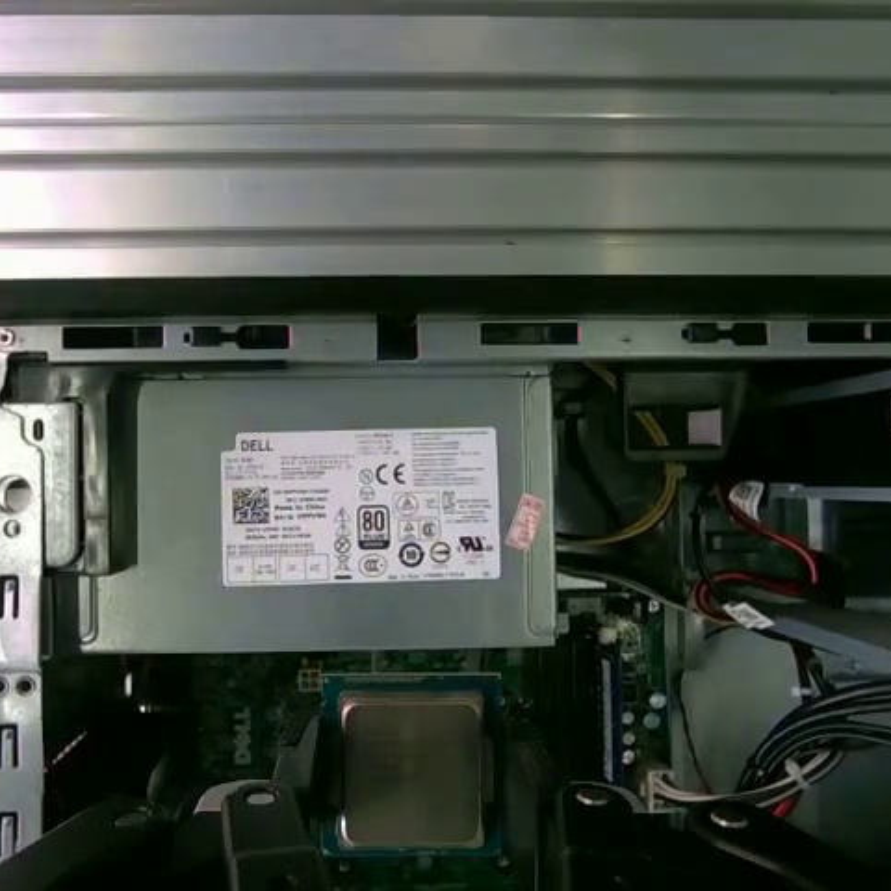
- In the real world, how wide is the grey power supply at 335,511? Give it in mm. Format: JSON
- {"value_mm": 77}
